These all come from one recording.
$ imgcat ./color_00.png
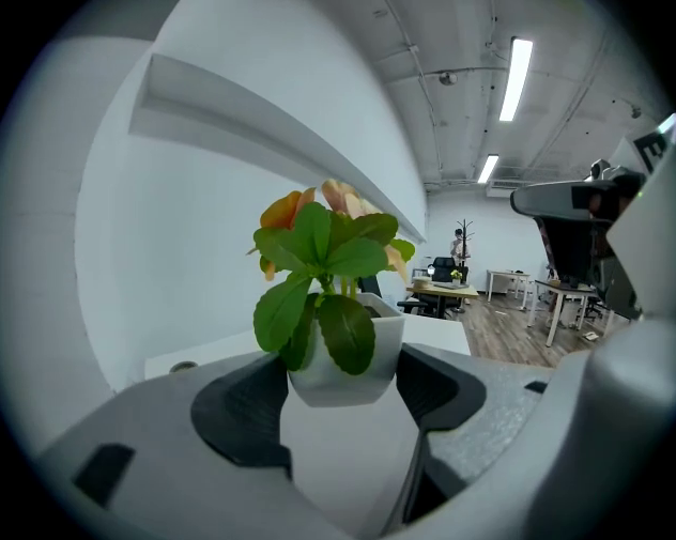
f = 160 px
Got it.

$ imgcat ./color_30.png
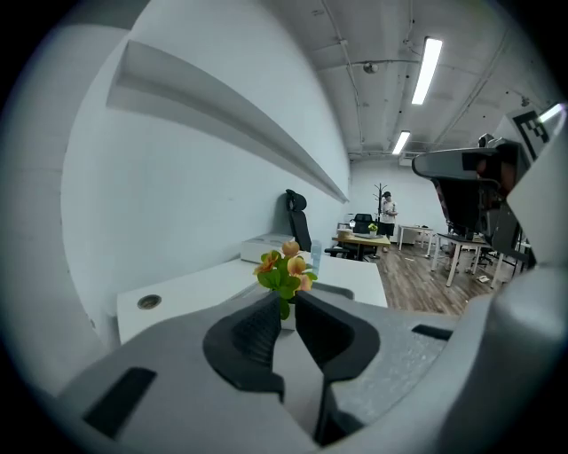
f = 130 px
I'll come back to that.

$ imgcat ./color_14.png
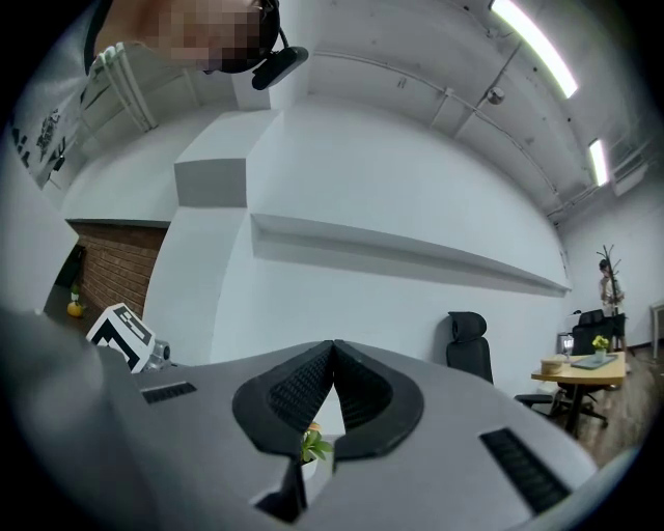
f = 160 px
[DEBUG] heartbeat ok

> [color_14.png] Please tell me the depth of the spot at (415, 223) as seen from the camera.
0.74 m.
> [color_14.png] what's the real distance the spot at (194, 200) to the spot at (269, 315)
0.65 m.
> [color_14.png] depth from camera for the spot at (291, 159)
0.76 m.
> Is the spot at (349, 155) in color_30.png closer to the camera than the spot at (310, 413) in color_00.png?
Nope.
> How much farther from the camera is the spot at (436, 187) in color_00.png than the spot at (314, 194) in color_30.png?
2.36 m.
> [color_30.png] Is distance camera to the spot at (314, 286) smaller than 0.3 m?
Nope.
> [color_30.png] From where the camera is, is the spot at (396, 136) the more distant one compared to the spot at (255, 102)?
Yep.
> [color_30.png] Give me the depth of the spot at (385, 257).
2.88 m.
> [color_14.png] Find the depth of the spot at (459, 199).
0.89 m.
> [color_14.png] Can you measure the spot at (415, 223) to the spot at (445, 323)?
0.60 m.
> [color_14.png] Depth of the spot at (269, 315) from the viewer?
0.66 m.
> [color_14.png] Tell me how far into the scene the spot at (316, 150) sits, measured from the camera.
0.81 m.
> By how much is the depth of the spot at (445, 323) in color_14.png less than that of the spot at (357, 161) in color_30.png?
3.86 m.
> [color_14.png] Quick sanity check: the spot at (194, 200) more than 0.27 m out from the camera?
Yep.
